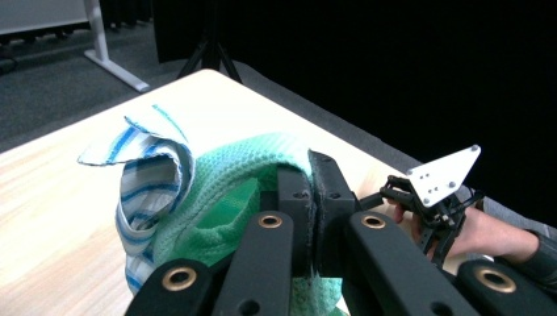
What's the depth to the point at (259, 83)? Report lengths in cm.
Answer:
198.2
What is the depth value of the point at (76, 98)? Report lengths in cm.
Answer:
143.6
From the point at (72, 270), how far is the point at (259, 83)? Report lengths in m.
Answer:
1.808
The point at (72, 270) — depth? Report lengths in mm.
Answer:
290
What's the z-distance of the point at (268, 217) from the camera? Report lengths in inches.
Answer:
2.9
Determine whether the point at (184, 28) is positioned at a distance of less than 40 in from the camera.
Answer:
No.
